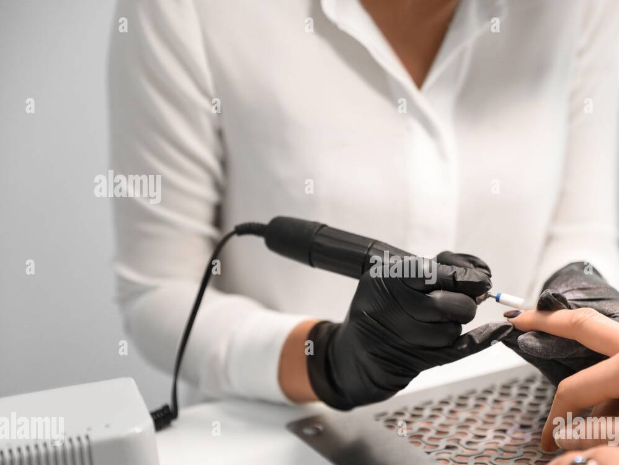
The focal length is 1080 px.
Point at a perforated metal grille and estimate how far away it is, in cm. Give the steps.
Position in the image: (481, 430)
Endpoints: (378, 421), (541, 429)
Span in the image = sqrt((541 - 378)**2 + (429 - 421)**2) = 163 px
Physical span ~ 10.5 cm
Depth = focal length * physical span / span in the image = 1080 * 10.5 / 163 = 69.6 cm
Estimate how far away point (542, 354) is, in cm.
64.5
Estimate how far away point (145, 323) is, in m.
0.822
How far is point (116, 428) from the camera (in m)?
0.539
